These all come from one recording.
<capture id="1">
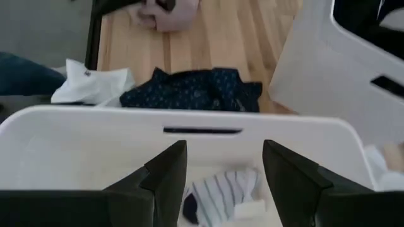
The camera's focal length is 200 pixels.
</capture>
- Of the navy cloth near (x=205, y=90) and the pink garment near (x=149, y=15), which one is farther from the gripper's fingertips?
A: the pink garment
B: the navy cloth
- A
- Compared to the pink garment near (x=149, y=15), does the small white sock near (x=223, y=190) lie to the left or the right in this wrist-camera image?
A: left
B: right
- B
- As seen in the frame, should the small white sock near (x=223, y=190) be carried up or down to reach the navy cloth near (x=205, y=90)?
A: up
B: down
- A
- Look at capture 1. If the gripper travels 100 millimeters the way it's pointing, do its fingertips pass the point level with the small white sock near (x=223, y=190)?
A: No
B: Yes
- A
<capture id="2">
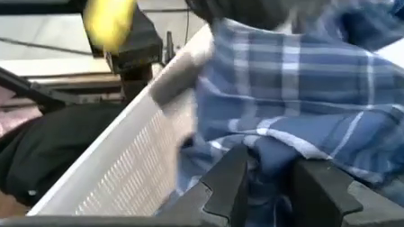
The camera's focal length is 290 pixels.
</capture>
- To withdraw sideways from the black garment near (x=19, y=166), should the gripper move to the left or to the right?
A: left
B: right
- B
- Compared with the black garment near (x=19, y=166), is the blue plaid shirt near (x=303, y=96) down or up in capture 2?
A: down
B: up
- B
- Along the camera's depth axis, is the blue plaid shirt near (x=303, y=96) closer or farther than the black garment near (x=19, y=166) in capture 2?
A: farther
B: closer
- B
